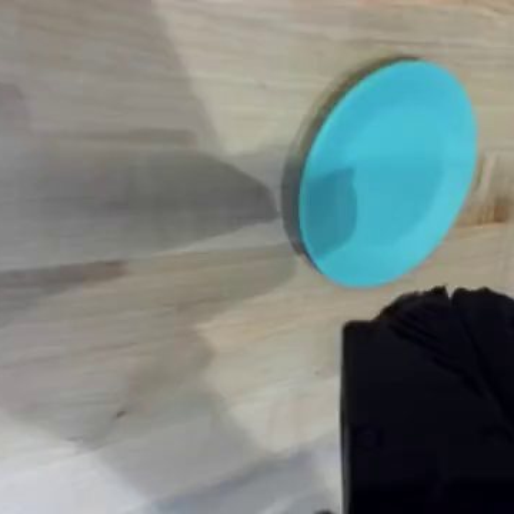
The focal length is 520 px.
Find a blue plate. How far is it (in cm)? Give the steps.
Pixel: (393, 152)
Edges: (334, 280), (440, 67)
Apparent size = sqrt((440 - 334)^2 + (280 - 67)^2) = 238 px
True size: about 11.3 cm
Distance from the camera = focal length * true size / apparent size = 520 * 11.3 / 238 = 24.7 cm
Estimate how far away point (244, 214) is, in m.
0.223
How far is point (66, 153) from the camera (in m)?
0.170
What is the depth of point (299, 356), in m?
0.284
